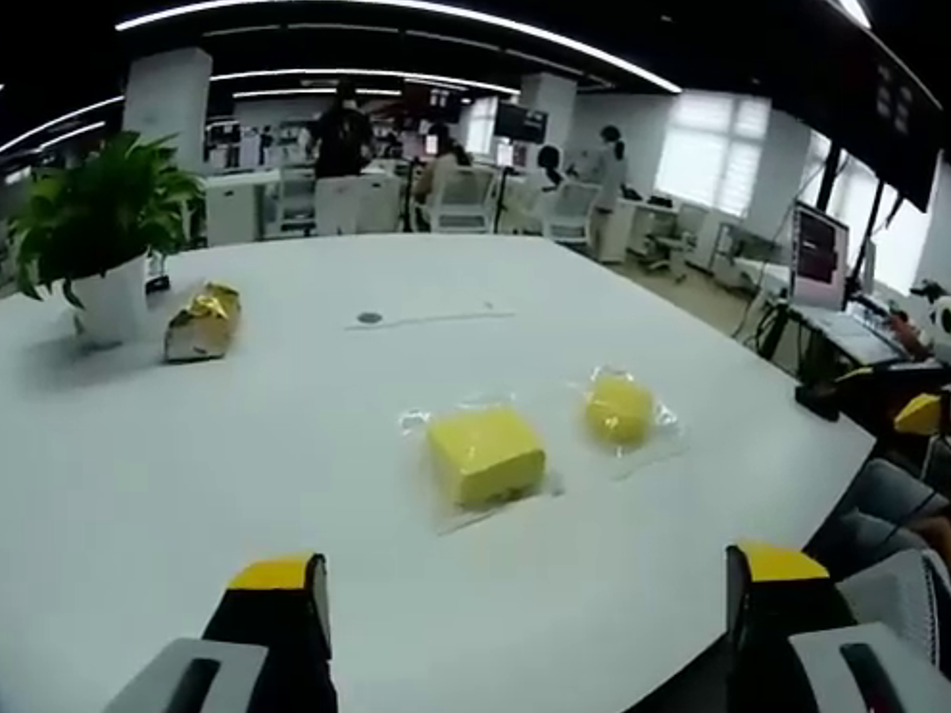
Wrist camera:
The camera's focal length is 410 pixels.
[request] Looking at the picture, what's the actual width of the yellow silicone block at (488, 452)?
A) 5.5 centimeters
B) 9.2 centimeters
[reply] B
